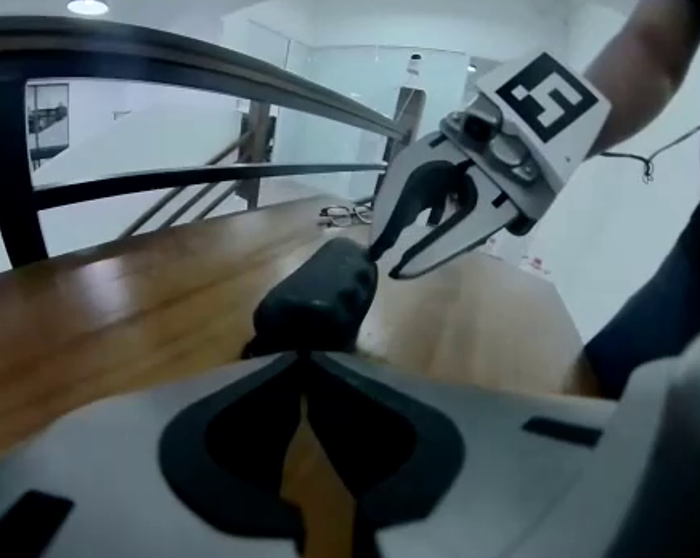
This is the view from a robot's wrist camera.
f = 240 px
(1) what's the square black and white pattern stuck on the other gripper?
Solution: It's a fiducial marker, the kind used for visual tracking.
(2) Next, the distance between the spot at pixel (373, 42) and the case @ (321, 291). A rough figure will do.
Solution: 4.19 m
(3) Tell which is farther away: the spot at pixel (458, 307) or the spot at pixel (373, 42).
Solution: the spot at pixel (373, 42)
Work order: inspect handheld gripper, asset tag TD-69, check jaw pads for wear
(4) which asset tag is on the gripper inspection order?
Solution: Asset tag TD-69
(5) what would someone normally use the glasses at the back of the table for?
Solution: They're worn to help someone see more clearly.
(6) Tell me if the case @ (321, 291) is beyond 0.06 m from the camera. Answer yes or no.
Solution: yes
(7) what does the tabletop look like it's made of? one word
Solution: Wood
